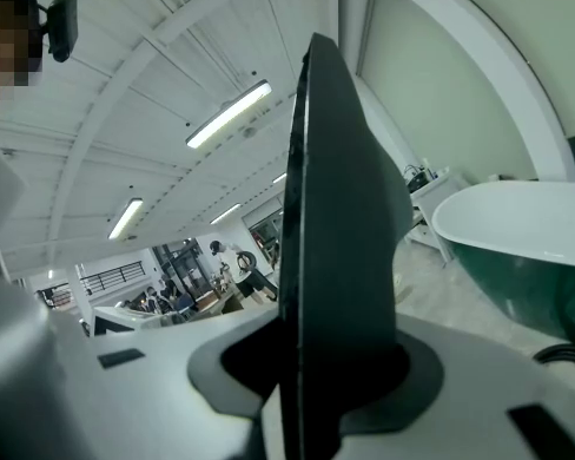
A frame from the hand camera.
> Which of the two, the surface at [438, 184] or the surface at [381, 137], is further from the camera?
The surface at [381, 137].
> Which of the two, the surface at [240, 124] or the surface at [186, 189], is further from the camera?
The surface at [186, 189].
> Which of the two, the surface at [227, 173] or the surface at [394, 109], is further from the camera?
The surface at [227, 173].
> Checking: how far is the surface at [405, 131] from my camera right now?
5.7 feet.
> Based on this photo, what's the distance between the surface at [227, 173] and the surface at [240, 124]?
4.9 feet.
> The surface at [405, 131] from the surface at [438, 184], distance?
3.3 feet.
